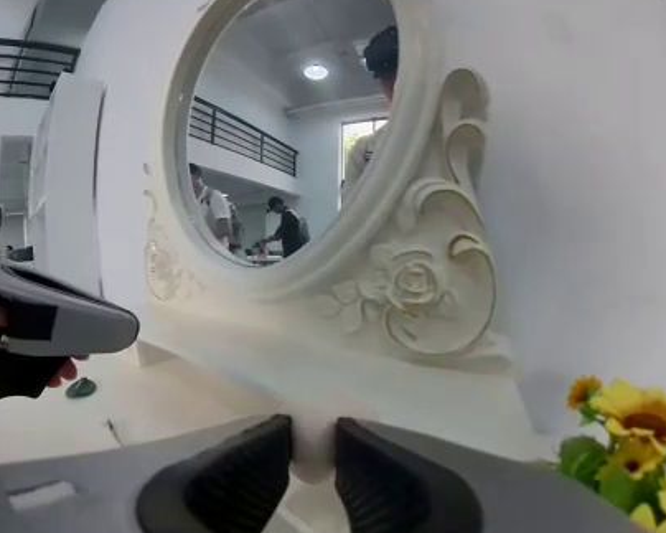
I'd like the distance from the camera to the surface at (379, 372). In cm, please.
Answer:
Roughly 25.2 centimetres.
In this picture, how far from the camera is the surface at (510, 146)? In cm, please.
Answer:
That's 22.7 centimetres.
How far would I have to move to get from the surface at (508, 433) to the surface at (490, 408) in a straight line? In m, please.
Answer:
roughly 0.034 metres
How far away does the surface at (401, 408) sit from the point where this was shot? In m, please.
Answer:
Looks like 0.188 metres.
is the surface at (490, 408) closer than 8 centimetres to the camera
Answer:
no
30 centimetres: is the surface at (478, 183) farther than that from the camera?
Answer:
no
